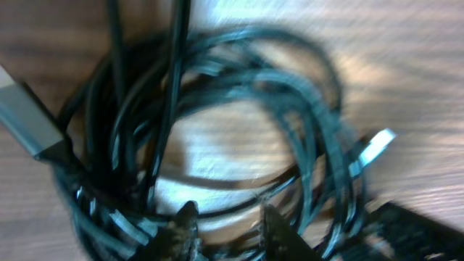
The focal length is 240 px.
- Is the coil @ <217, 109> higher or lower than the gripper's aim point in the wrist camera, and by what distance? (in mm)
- up: 37 millimetres
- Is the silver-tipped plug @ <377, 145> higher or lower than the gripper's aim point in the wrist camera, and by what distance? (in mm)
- up: 6 millimetres
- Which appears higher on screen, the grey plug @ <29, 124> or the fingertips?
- the grey plug @ <29, 124>
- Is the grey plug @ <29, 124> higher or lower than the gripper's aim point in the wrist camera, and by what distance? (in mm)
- up: 42 millimetres
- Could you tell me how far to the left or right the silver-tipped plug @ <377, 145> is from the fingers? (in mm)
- right: 83 millimetres
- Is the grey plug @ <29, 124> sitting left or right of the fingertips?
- left
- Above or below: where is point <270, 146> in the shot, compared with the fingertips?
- above
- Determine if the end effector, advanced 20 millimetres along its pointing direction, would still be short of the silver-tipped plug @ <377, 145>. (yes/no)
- yes
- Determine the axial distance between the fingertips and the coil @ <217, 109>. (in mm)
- 22 millimetres
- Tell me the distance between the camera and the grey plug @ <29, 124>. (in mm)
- 73 millimetres
